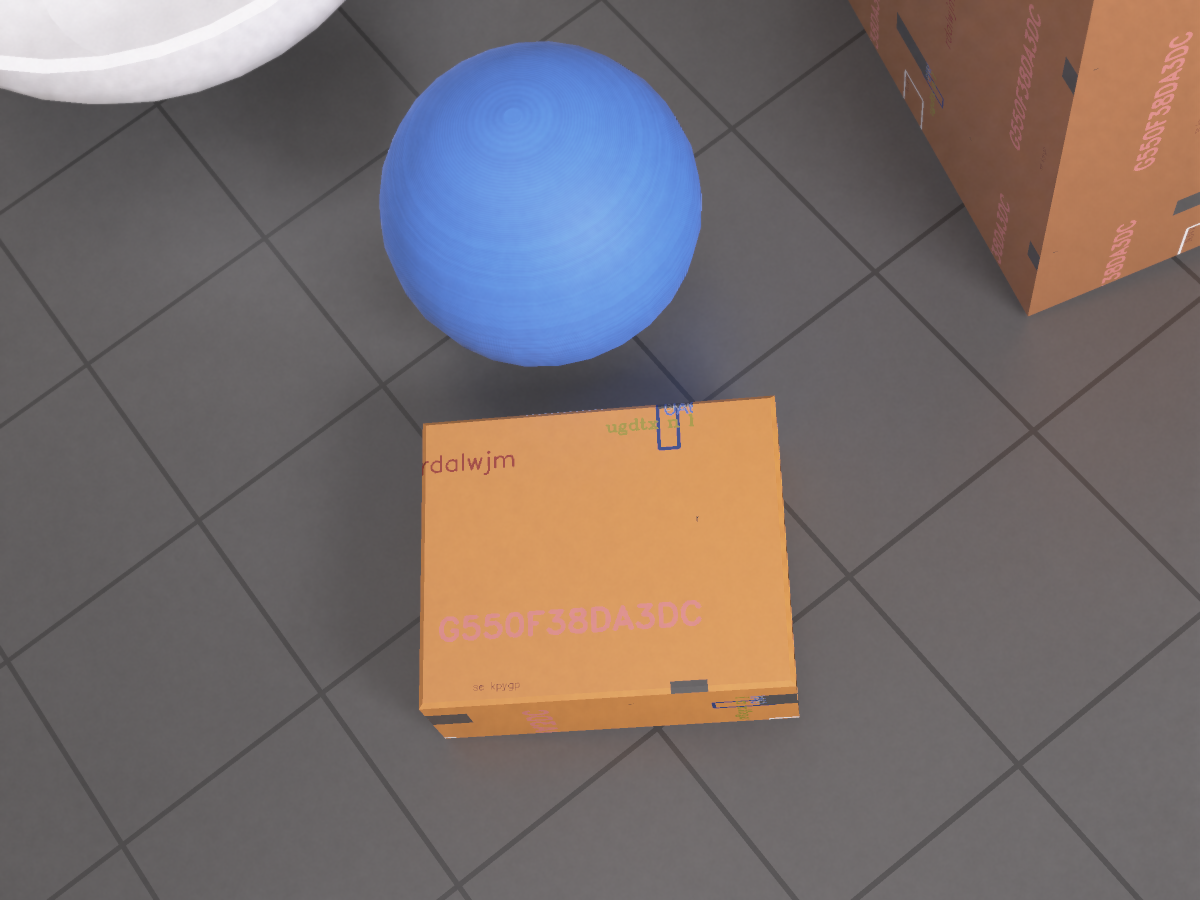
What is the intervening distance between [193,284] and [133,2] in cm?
6.9

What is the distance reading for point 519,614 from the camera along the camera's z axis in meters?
0.284

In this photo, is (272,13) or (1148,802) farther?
(272,13)

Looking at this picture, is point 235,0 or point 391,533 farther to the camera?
point 235,0

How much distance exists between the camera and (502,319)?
0.945 feet

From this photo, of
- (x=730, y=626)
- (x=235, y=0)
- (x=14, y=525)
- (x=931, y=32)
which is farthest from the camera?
(x=235, y=0)

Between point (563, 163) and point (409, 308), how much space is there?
2.63 inches

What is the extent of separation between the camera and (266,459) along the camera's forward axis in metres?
0.325

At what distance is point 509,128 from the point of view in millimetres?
279

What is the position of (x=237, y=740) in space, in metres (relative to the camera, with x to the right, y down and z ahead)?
(-0.064, 0.051, 0.305)

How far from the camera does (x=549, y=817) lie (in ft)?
0.959

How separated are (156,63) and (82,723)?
0.120 metres

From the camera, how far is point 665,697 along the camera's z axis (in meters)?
0.278

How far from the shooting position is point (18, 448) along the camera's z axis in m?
0.333

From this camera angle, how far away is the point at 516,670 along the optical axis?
0.919 feet

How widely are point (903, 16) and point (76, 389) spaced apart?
0.173 meters

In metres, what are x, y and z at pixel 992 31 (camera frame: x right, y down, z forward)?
(0.062, -0.066, 0.274)

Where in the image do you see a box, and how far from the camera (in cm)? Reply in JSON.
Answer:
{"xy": [605, 570], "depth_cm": 28.5}
